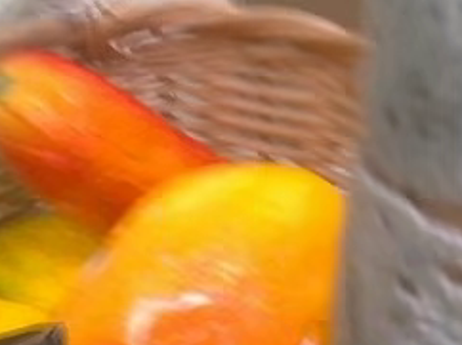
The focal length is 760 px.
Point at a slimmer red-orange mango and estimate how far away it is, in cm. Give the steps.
Pixel: (77, 140)
Opposite edges: (46, 200), (122, 90)
Apparent size = √((122 − 46)² + (200 − 90)²) = 134 px
Physical size ≈ 3.9 cm
Depth = focal length × physical size ÷ apparent size = 760 × 3.9 ÷ 134 = 22.1 cm
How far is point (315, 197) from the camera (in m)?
0.188
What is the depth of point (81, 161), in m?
0.211
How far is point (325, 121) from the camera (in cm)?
25.5
